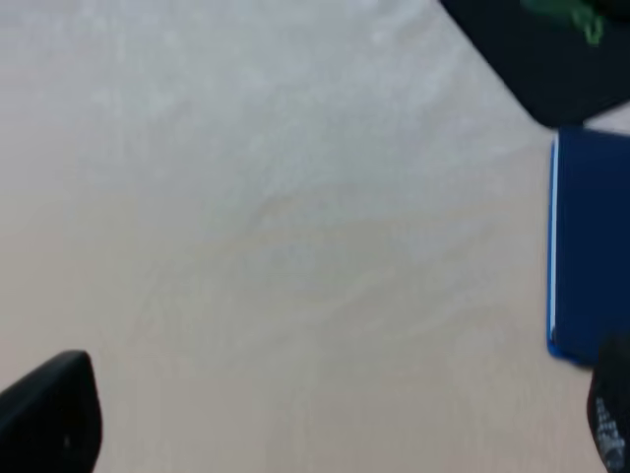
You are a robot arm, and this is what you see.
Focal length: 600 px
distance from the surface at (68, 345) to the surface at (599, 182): 345 millimetres.
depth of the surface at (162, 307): 365 millimetres.
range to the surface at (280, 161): 416 millimetres.
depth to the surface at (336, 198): 401 millimetres.
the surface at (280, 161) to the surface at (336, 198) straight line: 49 millimetres.
